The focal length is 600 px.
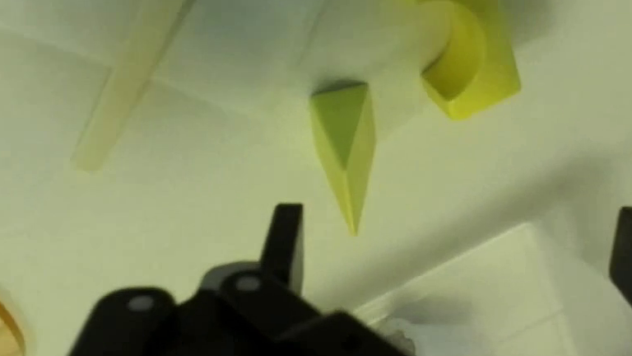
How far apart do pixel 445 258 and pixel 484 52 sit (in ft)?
0.412

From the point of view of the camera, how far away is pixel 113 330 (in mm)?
102

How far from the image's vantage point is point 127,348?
0.098 meters

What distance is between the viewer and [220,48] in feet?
0.736

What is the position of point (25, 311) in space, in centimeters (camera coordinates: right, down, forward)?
(-12.6, 5.8, 26.9)

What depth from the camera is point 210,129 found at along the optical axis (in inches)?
9.49

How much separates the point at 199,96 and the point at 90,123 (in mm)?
41

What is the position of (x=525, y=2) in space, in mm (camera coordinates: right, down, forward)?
(85, -71, 239)

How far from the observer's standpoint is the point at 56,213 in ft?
0.811

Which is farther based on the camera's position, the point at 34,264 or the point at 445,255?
the point at 445,255

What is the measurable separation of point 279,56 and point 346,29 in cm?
2.8

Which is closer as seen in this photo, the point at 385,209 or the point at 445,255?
the point at 385,209

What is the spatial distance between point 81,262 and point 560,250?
0.783ft

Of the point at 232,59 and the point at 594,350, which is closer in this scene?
the point at 232,59

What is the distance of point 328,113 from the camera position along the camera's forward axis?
234 millimetres

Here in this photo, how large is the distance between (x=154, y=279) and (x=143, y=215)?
3.5 cm

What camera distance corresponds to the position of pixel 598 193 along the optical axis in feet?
1.000

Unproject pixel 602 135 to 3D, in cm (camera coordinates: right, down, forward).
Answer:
(13.8, -2.1, 28.5)

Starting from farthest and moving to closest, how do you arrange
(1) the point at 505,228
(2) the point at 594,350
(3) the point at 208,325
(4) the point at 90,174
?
1. (2) the point at 594,350
2. (1) the point at 505,228
3. (4) the point at 90,174
4. (3) the point at 208,325

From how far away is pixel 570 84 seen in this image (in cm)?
26.6

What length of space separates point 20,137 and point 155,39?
0.063m

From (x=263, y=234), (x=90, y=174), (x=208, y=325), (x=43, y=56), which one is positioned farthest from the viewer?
(x=263, y=234)

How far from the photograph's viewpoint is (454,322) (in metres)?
0.331
